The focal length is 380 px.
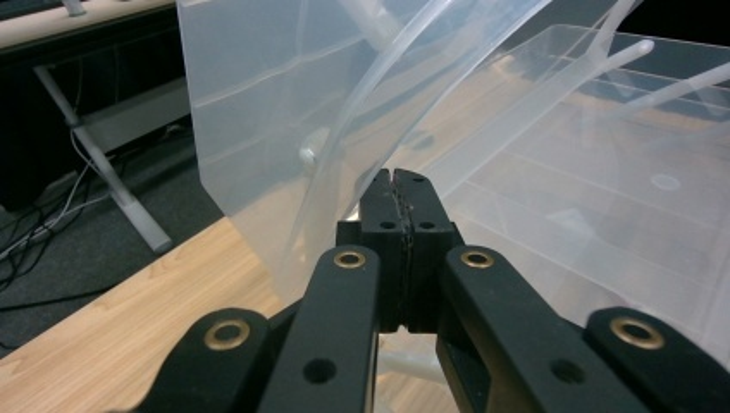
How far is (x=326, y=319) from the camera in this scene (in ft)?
0.200

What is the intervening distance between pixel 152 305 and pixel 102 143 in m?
1.329

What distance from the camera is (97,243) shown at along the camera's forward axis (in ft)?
4.563

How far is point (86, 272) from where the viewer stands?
1292 mm

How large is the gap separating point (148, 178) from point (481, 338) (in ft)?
6.286

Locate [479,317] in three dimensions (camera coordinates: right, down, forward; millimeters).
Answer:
(19, 19, 63)

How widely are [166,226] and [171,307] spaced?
4.088 ft

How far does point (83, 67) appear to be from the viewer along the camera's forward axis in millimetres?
1452

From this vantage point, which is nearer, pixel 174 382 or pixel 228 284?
pixel 174 382

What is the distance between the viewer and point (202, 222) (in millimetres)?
1433

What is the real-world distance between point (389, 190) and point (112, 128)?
160.9 centimetres

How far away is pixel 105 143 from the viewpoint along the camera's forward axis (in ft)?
4.546

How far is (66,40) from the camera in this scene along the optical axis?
2.514 feet

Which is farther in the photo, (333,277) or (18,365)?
(18,365)

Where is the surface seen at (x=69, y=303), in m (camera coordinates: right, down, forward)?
(-0.958, 0.314, 1.200)

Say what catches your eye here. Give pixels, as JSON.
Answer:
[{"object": "thin clear strut", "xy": [527, 116]}]

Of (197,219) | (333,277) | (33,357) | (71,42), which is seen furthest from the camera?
(197,219)

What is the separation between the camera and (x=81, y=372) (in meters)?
0.300
